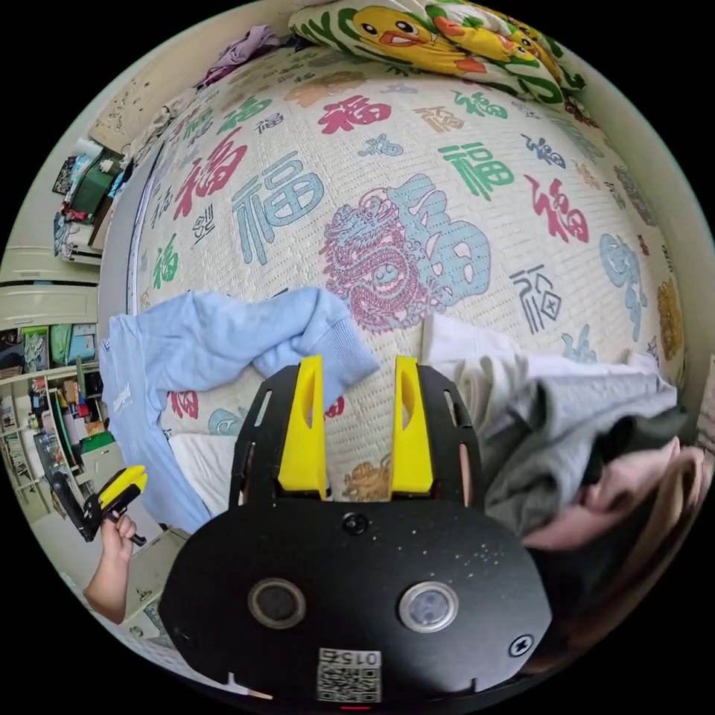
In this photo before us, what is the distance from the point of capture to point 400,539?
1.61 inches

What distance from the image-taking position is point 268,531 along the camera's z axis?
41 mm
